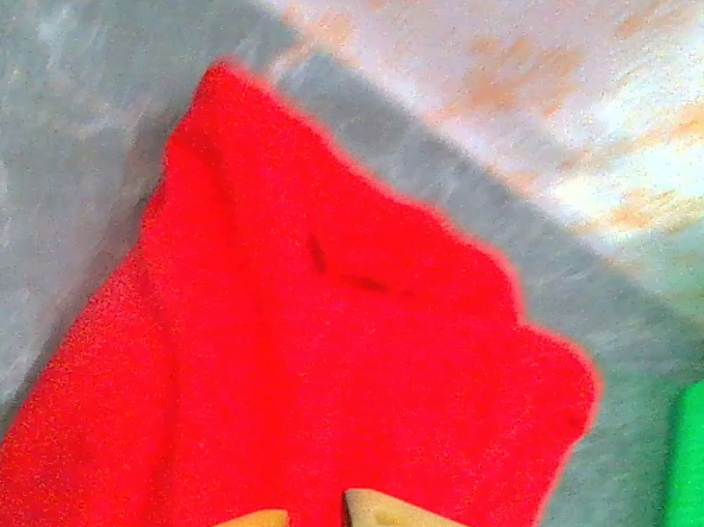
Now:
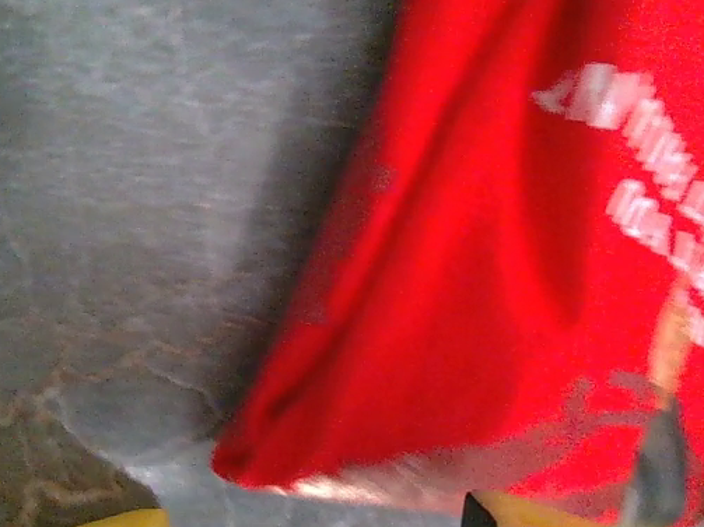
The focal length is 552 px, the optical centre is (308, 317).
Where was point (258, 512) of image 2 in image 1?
out of view
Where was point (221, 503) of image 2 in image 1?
out of view
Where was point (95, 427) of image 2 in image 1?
out of view
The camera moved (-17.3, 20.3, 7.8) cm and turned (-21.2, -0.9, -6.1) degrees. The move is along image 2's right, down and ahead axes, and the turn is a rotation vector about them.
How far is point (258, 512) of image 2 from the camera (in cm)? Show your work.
Match in image 1: out of view, so can't triangulate
Estimated depth ≈ 10.8 cm
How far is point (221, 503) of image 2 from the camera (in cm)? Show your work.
Match in image 1: out of view, so can't triangulate
Estimated depth ≈ 10.2 cm
